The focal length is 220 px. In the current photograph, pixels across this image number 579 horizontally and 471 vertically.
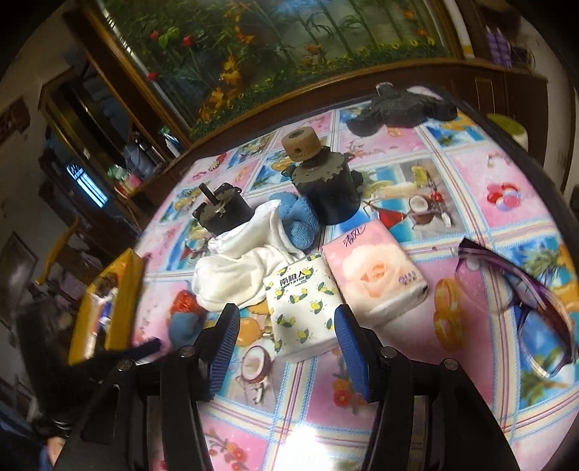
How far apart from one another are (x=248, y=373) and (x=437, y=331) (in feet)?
0.498

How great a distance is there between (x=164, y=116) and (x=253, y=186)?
4.685ft

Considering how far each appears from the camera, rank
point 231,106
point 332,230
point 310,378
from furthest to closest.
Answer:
1. point 231,106
2. point 332,230
3. point 310,378

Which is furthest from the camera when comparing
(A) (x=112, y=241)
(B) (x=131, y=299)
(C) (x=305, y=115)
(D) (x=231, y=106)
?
(A) (x=112, y=241)

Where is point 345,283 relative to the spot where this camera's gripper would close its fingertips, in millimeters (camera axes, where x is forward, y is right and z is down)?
(22, 41, -13)

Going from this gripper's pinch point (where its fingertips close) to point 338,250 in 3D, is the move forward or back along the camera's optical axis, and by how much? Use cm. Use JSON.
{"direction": "forward", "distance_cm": 4.3}

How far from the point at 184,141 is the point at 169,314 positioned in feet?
4.984

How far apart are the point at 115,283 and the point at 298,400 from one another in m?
0.460

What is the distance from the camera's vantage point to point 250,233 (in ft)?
0.649

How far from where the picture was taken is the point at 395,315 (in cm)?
13.7

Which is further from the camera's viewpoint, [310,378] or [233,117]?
[233,117]

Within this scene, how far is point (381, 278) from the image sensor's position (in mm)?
139

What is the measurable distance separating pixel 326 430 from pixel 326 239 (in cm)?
17.2

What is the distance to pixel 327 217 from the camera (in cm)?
22.3

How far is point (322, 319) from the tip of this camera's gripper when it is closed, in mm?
29

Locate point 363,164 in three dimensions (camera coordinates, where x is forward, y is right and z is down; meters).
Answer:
(0.271, 0.105, -0.116)

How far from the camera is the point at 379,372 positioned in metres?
0.067

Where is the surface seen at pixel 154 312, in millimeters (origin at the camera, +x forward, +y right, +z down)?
(289, -201, 95)

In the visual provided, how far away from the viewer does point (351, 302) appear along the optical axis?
141mm

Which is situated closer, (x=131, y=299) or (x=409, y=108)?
(x=409, y=108)

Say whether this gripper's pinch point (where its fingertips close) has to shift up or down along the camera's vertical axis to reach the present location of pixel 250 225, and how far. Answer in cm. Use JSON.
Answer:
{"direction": "up", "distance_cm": 5.8}

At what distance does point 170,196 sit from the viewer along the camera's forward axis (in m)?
0.584

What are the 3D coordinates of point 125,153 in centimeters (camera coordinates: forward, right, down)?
(137.0, -134.6, -81.1)

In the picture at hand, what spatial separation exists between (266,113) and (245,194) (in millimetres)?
1018

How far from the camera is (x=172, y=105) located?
119.2 cm

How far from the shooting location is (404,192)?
0.679ft
